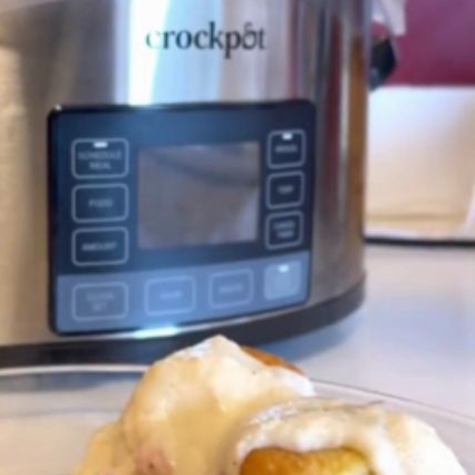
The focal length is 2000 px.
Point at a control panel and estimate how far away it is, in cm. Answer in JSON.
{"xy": [180, 213], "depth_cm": 86.5}
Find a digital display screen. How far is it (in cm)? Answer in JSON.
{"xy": [197, 194], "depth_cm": 87.0}
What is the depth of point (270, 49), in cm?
88.4
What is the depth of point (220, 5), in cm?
86.0
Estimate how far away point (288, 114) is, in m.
0.898
